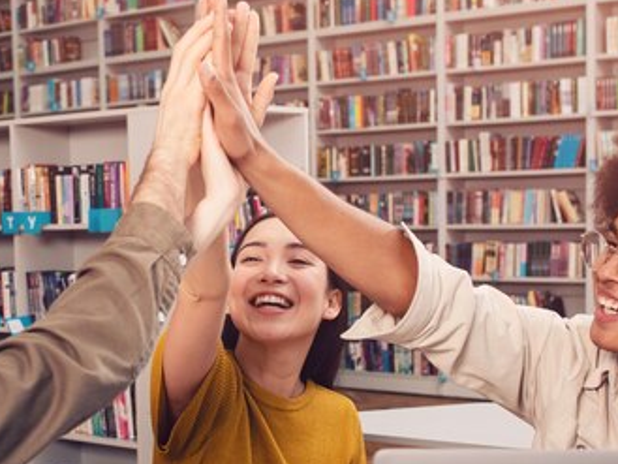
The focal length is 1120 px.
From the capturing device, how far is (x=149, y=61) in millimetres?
8273

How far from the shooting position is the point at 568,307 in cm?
710

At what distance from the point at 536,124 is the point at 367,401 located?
2.02 m

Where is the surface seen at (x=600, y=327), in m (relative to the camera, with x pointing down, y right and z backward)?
(0.14, 0.40, -1.63)

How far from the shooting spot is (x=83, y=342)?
1102 millimetres

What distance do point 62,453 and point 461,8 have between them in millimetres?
4204

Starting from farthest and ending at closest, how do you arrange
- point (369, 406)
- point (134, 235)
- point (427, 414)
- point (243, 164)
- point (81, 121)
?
point (369, 406)
point (81, 121)
point (427, 414)
point (243, 164)
point (134, 235)

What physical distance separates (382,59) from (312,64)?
1.53 ft

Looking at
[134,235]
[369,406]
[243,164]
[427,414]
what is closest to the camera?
[134,235]

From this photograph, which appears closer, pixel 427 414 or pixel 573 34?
pixel 427 414

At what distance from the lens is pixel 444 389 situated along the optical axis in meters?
6.99

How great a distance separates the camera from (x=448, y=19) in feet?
23.7

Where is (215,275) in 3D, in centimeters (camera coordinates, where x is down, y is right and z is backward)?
(7, -15, -178)

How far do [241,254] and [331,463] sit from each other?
430 millimetres

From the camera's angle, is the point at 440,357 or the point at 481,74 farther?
the point at 481,74

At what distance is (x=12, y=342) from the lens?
43.0 inches

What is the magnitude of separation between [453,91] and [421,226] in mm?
861

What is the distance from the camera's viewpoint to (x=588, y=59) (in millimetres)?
6823

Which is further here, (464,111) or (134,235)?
(464,111)

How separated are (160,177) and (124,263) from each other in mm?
181

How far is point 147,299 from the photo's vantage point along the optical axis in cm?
120

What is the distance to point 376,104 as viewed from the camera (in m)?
7.43

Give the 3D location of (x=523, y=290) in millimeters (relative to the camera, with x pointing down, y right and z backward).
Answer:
(367, 1309, -7176)
